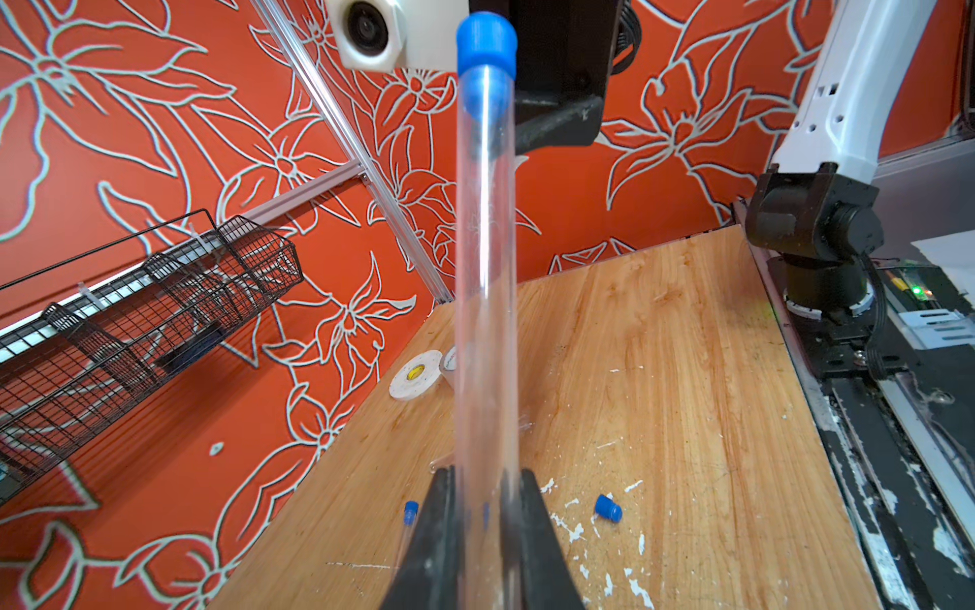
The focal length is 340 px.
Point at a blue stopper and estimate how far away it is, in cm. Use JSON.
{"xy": [485, 28], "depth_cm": 8.4}
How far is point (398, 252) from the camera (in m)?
0.94
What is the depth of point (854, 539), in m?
0.23
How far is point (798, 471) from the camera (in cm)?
26.9
